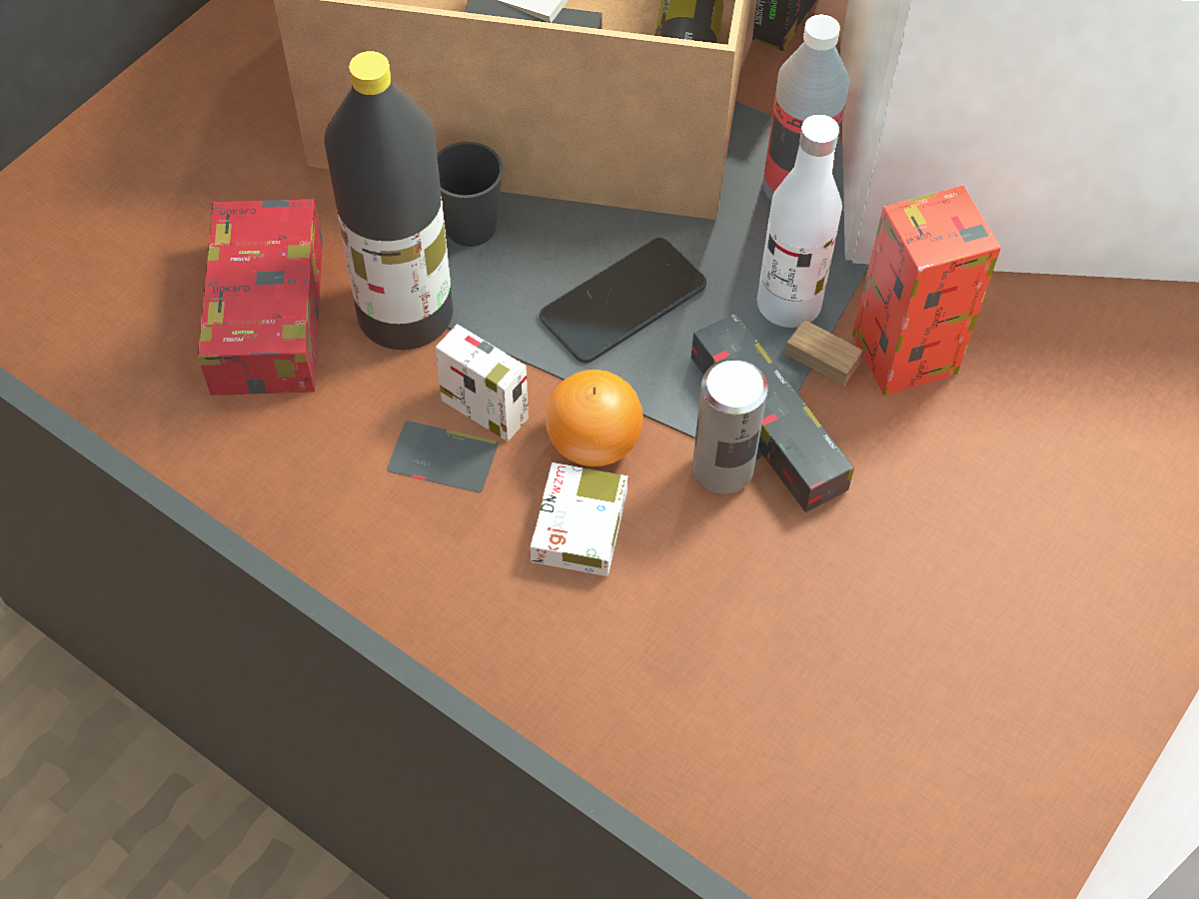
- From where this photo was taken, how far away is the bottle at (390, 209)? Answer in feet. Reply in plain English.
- Approximately 4 ft.
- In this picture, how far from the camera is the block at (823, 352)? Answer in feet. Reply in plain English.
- 5 ft from the camera.
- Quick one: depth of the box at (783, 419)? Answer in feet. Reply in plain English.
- I'd say 5 ft.
